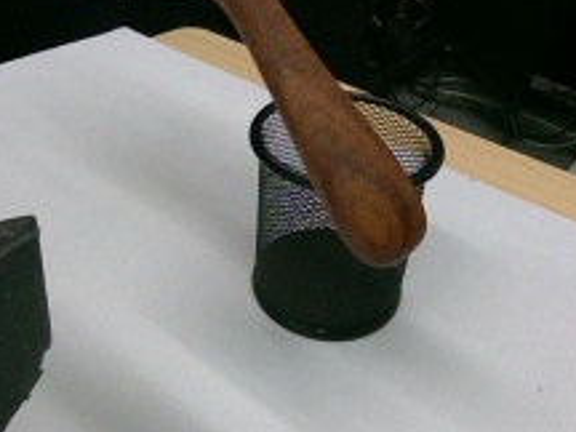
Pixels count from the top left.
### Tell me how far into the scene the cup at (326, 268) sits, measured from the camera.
Its depth is about 27.2 cm.

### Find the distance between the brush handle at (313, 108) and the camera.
About 17.6 cm from the camera.

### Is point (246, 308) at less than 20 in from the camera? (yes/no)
yes

